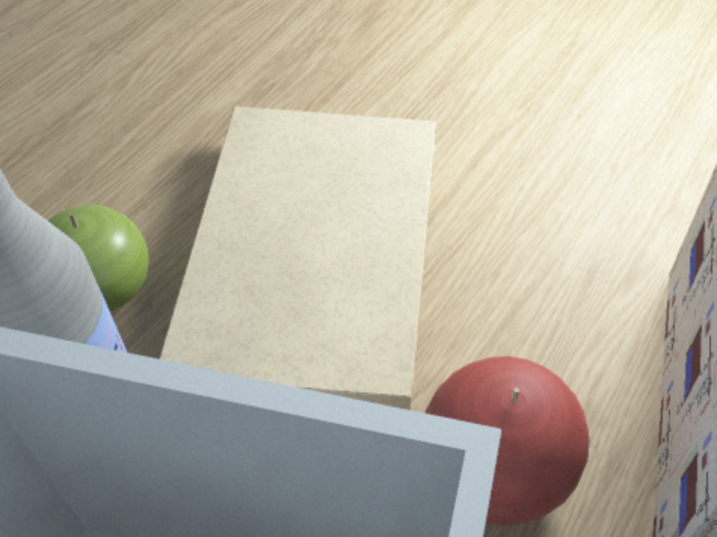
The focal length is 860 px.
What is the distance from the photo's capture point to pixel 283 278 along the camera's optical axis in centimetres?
49.5

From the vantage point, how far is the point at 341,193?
53.5 cm

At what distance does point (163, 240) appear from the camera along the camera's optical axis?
559mm

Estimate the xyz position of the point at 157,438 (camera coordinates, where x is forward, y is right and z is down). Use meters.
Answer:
(0.328, -0.075, 0.064)

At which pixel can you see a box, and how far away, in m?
[311,255], 0.505 m

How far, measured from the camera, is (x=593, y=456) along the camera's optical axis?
0.457m

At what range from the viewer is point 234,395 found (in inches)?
11.47

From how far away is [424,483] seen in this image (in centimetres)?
30.3

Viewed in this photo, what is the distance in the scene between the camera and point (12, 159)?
0.606 metres

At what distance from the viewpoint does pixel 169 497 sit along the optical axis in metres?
0.375

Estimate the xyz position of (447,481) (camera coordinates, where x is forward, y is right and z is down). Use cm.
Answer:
(29.8, 3.1, 7.5)
